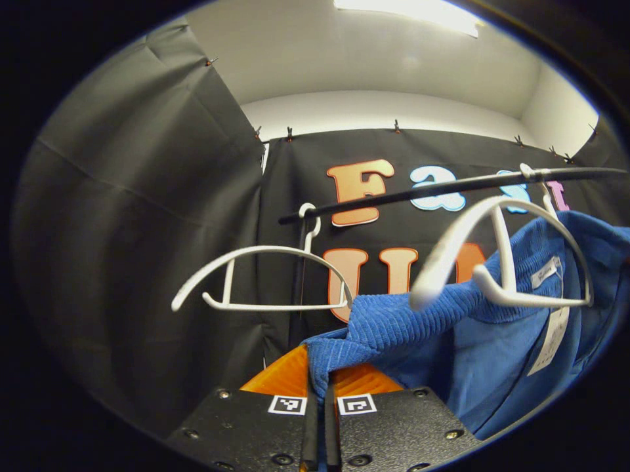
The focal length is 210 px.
Quick one: how much further out is the spot at pixel <242, 99> than the spot at pixel <319, 316>? Round it.
The range offset of the spot at pixel <242, 99> beyond the spot at pixel <319, 316> is 100 cm.

How much distance separates the camera from the spot at pixel <321, 320>? Round it.
From where the picture was taken, the spot at pixel <321, 320> is about 71 cm away.

Given the spot at pixel <284, 87> and the spot at pixel <415, 193>, return the one farther from the camera.
Of the spot at pixel <284, 87> and the spot at pixel <415, 193>, the camera is farther from the spot at pixel <284, 87>.

I'm wondering how far the spot at pixel <319, 316> is from the spot at pixel <415, 193>. Round it.
The actual distance between the spot at pixel <415, 193> and the spot at pixel <319, 316> is close to 63 cm.

What's the range from the camera to the spot at pixel <207, 319>? Round it.
The distance between the lens and the spot at pixel <207, 319> is 52 cm.

What depth would a depth sensor at the camera report for the spot at pixel <308, 315>? Round it.
The camera sees the spot at pixel <308, 315> at a depth of 73 cm.

